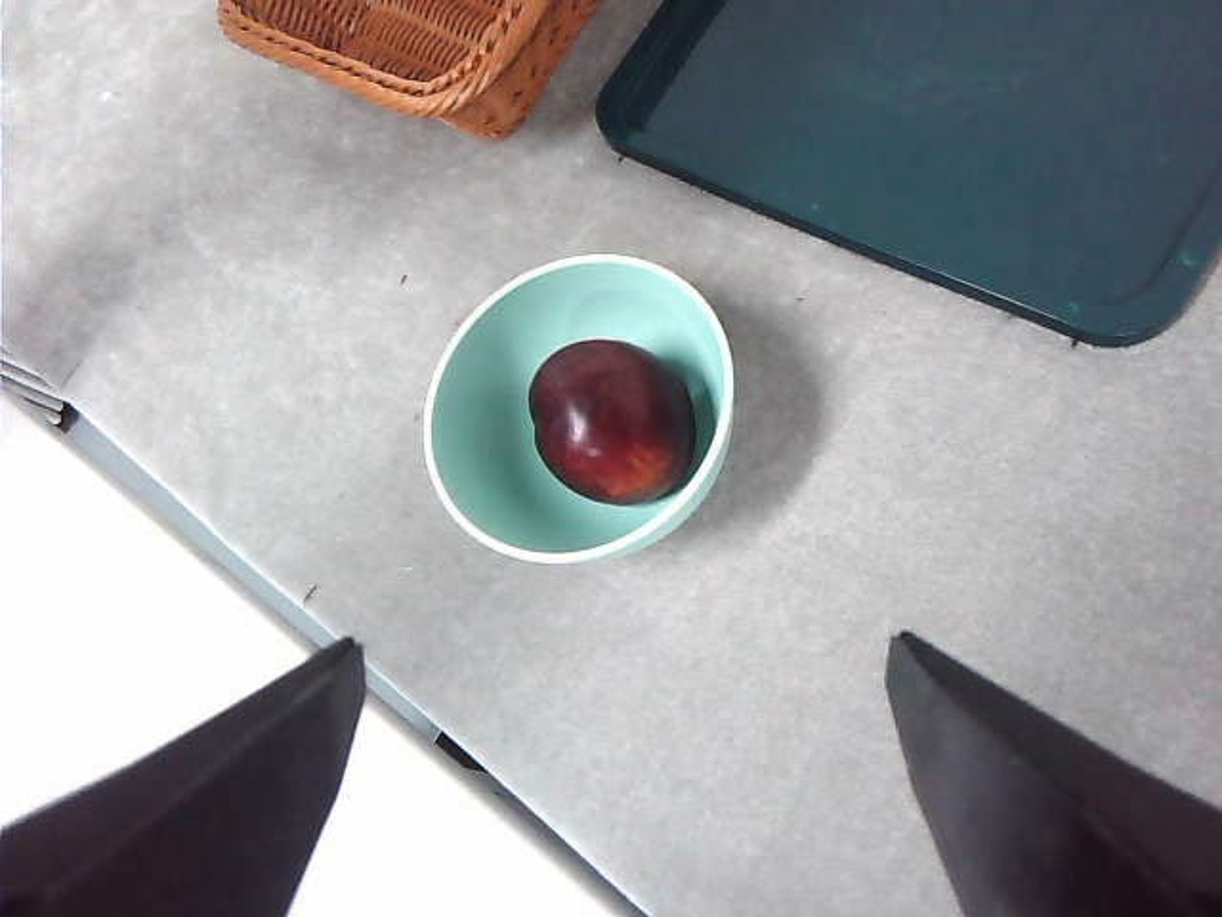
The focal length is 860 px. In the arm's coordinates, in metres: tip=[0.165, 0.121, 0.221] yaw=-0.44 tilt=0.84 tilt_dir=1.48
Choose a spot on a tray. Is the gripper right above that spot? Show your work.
Tray: pixel (955, 134)
Going straight down, the gripper lands at: (830, 760)
Error right in the image ≈ 0.073 m
Error up in the image ≈ 0.240 m
Image right, in the arm's axes = (cos(yaw), sin(yaw)) = (cos(-0.44), sin(-0.44)) = (0.905, -0.426)
Image up, in the arm's axes = (-sin(yaw), cos(yaw)) = (0.426, 0.905)
Move = error right × image right + error up × image up = 0.073 × (0.905, -0.426) + 0.240 × (0.426, 0.905) = (0.168, 0.186) m
Goal = tip + move = (0.165, 0.121) + (0.168, 0.186) = (0.333, 0.307) m
Length of the move = √(0.168² + 0.186²) = 0.251 m
Lined up (within 0.02 m)? 0.251 ≥ 0.02, so no
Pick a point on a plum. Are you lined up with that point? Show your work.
Plum: pixel (611, 423)
Going straight down, the gripper lands at: (830, 760)
Error right in the image ≈ -0.057 m
Error up in the image ≈ 0.109 m
Image right, in the arm's axes = (cos(yaw), sin(yaw)) = (cos(-0.44), sin(-0.44)) = (0.905, -0.426)
Image up, in the arm's axes = (-sin(yaw), cos(yaw)) = (0.426, 0.905)
Move = error right × image right + error up × image up = -0.057 × (0.905, -0.426) + 0.109 × (0.426, 0.905) = (-0.005, 0.123) m
Goal = tip + move = (0.165, 0.121) + (-0.005, 0.123) = (0.160, 0.244) m
Length of the move = √((-0.005)² + 0.123²) = 0.123 m
Lined up (within 0.02 m)? 0.123 ≥ 0.02, so no
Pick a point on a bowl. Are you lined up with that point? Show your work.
Bowl: pixel (478, 402)
Going straight down, the gripper lands at: (830, 760)
Error right in the image ≈ -0.121 m
Error up in the image ≈ 0.135 m
Image right, in the arm's axes = (cos(yaw), sin(yaw)) = (cos(-0.44), sin(-0.44)) = (0.905, -0.426)
Image up, in the arm's axes = (-sin(yaw), cos(yaw)) = (0.426, 0.905)
Move = error right × image right + error up × image up = -0.121 × (0.905, -0.426) + 0.135 × (0.426, 0.905) = (-0.052, 0.174) m
Goal = tip + move = (0.165, 0.121) + (-0.052, 0.174) = (0.113, 0.295) m
Length of the move = √((-0.052)² + 0.174²) = 0.182 m
Lined up (within 0.02 m)? 0.182 ≥ 0.02, so no
